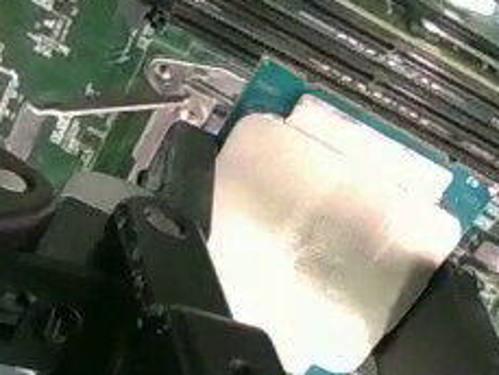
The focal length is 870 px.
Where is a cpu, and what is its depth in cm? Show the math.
Position in the image: (325, 251)
Edge pixels: (213, 178), (416, 297)
Span in pixels = sqrt((416 - 213)**2 + (297 - 178)**2) = 235 px
Actual span ~ 4.0 cm
Depth = focal length * actual span / span in pixels = 870 * 4.0 / 235 = 14.8 cm
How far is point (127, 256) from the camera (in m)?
0.104
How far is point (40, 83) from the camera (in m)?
0.254
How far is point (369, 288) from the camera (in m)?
0.147
